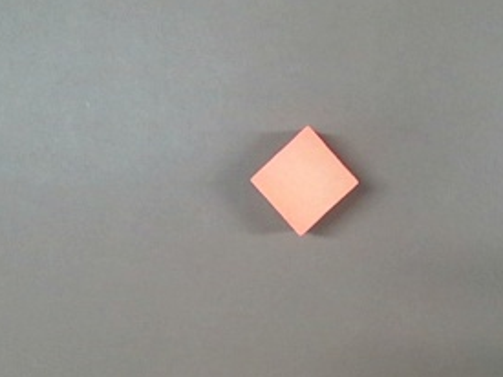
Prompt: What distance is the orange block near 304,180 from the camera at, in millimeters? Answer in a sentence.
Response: The range from the camera to the orange block near 304,180 is 551 millimeters.

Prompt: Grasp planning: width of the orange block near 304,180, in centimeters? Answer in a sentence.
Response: A gripper closing on the orange block near 304,180 needs an opening of about 6.1 centimeters.

